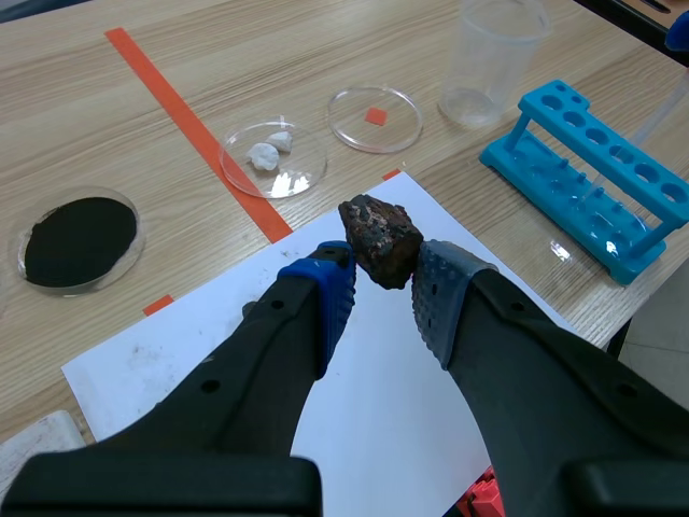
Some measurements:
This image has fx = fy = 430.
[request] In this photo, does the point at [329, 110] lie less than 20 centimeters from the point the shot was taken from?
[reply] no
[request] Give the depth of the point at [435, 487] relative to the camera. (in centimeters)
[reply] 25.0 centimeters
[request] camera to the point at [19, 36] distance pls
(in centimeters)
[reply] 42.7 centimeters
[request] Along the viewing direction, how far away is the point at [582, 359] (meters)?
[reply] 0.081 meters
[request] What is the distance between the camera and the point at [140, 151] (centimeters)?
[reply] 36.3 centimeters
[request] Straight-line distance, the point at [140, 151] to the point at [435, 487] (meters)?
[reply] 0.345 meters
